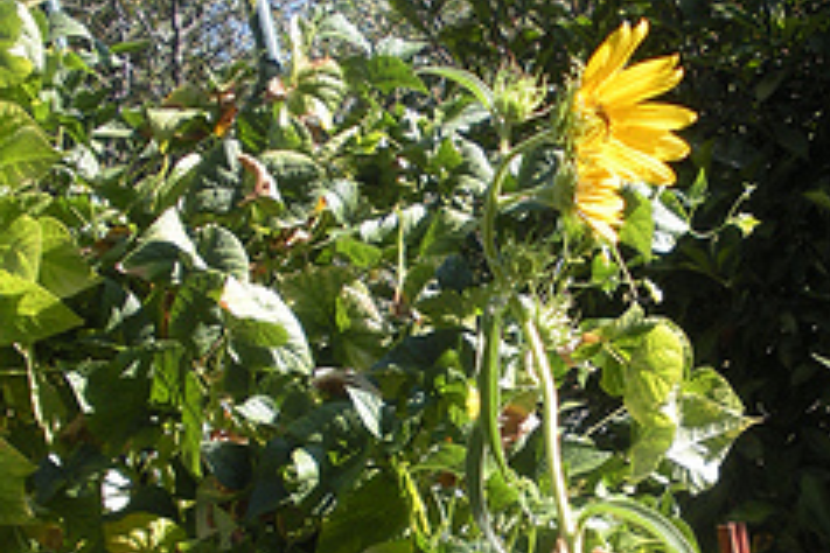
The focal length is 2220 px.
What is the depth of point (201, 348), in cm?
175.8
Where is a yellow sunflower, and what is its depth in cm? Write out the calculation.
Pixel: (625, 127)
Opposite edges: (604, 236), (642, 22)
Span in pixels = sqrt((642 - 604)^2 + (236 - 22)^2) = 217 px
Actual span ≈ 13.2 cm
Distance from the camera = focal length * actual span / span in pixels = 2220 * 13.2 / 217 = 135.0 cm
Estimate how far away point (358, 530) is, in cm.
174.1
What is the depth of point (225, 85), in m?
2.030
